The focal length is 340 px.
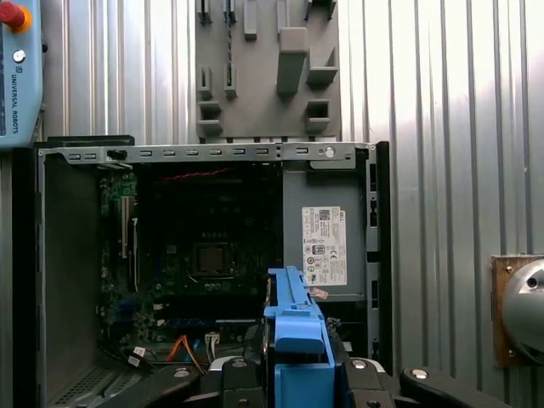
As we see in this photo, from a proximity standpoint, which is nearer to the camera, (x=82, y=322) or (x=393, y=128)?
(x=82, y=322)

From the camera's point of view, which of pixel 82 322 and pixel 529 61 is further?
pixel 529 61

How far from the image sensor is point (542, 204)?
0.485m

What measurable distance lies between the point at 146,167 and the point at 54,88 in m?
0.276

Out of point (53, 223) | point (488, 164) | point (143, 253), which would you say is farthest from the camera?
point (488, 164)

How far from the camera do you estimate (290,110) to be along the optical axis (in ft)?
1.586

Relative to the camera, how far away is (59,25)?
19.31 inches

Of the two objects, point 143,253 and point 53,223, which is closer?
point 53,223

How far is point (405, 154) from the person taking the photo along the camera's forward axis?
0.488m

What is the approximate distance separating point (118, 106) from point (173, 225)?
19.4 cm

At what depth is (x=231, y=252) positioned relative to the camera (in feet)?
1.538

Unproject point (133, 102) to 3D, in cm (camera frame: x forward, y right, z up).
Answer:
(48.8, -20.3, 15.4)

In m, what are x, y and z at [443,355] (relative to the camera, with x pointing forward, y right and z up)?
(0.484, 0.249, -0.215)

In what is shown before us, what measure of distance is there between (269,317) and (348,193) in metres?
0.206

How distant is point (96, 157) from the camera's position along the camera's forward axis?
316mm

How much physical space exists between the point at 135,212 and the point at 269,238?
17.9 centimetres

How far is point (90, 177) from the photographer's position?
447 millimetres

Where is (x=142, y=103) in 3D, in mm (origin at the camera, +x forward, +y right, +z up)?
(487, -189, 153)

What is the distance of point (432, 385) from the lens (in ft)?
0.322

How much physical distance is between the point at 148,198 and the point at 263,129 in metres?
0.185

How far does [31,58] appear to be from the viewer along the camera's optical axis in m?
0.448

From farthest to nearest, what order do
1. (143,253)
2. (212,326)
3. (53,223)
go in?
(212,326)
(143,253)
(53,223)

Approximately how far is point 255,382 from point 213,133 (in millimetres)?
416
